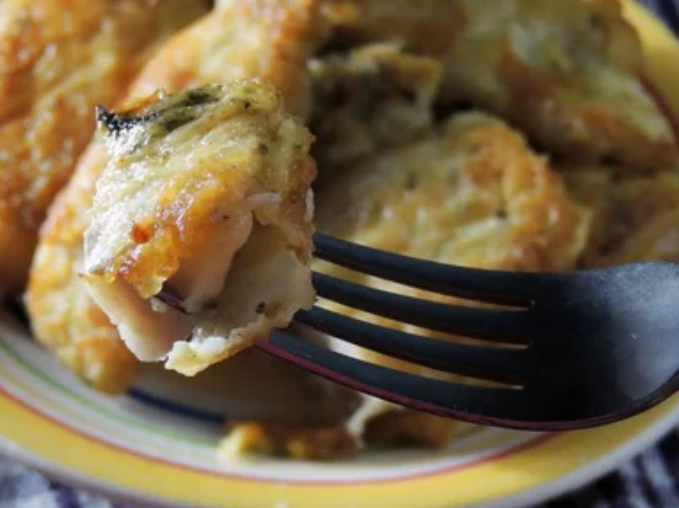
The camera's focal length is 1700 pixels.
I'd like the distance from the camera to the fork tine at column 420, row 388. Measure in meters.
0.253 meters.
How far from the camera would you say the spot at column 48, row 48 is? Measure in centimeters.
31.7 centimeters.
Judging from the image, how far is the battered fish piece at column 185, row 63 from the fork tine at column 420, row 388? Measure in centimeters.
8.1 centimeters.
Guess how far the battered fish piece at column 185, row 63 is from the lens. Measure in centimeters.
30.2 centimeters.
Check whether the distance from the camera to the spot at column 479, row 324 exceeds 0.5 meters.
No.
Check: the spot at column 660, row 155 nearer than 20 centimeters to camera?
No.
